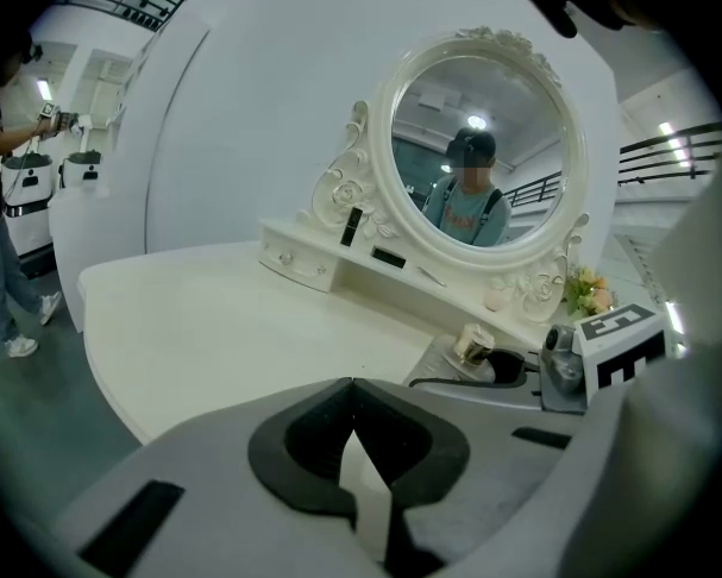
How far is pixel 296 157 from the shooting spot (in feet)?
1.272

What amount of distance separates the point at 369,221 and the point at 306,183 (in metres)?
0.192

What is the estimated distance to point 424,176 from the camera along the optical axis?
14.06 inches

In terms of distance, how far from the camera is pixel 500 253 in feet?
1.082

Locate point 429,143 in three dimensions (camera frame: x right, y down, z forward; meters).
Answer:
(0.158, -0.328, 0.329)

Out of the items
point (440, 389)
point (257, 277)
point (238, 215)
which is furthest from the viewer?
point (238, 215)

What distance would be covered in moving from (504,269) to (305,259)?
1.342 ft

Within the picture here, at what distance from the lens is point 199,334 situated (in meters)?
0.143

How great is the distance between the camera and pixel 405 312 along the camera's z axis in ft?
1.281

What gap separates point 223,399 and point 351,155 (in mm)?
452

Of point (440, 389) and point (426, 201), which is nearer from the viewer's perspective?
point (440, 389)

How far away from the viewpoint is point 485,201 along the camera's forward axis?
33.8 cm

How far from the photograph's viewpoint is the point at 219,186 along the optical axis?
47.1 cm

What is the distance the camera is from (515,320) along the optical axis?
34.1 cm

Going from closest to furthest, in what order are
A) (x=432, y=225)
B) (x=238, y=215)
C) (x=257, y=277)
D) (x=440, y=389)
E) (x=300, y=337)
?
(x=440, y=389)
(x=300, y=337)
(x=257, y=277)
(x=432, y=225)
(x=238, y=215)

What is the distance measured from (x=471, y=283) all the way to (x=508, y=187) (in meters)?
0.244

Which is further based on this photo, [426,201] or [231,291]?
[426,201]

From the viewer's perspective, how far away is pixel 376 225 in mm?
378

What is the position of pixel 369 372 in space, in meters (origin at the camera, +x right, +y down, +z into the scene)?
(0.010, 0.097, 0.197)

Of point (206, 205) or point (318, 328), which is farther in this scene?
point (206, 205)

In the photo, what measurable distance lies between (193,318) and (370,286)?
12.67 inches

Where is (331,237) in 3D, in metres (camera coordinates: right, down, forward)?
(-0.062, -0.110, 0.369)
